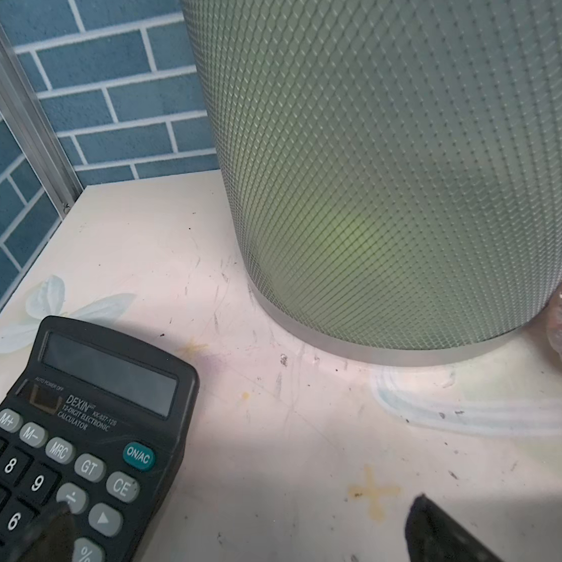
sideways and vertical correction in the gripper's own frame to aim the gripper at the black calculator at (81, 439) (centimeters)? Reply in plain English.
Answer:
You'd move 8.1 cm to the left and 4.6 cm down.
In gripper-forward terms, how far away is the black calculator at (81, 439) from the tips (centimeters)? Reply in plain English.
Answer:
The black calculator at (81, 439): 7.3 cm.
